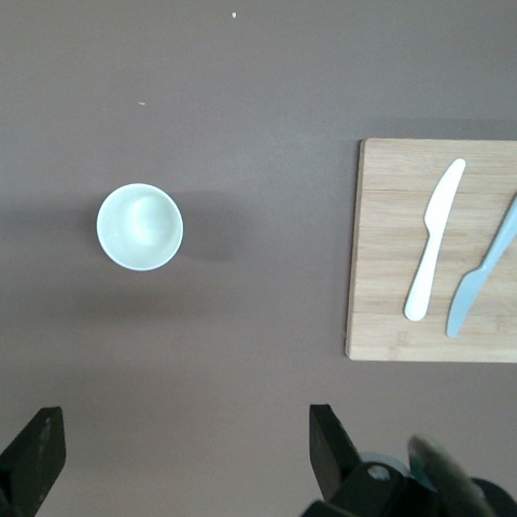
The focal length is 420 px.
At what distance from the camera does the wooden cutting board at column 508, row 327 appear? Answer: 451 millimeters
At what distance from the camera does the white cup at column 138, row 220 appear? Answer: 415 millimeters
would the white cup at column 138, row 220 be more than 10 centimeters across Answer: no
